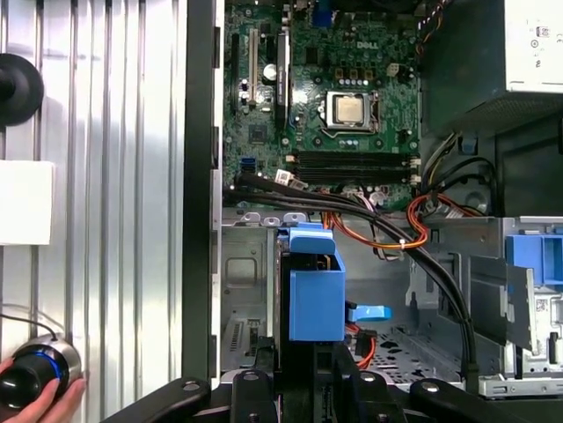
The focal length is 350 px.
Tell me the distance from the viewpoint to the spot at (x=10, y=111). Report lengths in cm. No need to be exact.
About 40 cm
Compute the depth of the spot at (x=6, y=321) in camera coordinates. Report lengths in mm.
About 394 mm
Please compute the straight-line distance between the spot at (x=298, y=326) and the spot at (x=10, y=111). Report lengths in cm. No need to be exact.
About 45 cm
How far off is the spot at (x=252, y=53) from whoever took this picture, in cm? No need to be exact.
About 40 cm
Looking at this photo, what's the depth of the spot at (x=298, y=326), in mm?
About 122 mm
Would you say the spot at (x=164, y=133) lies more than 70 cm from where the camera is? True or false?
False
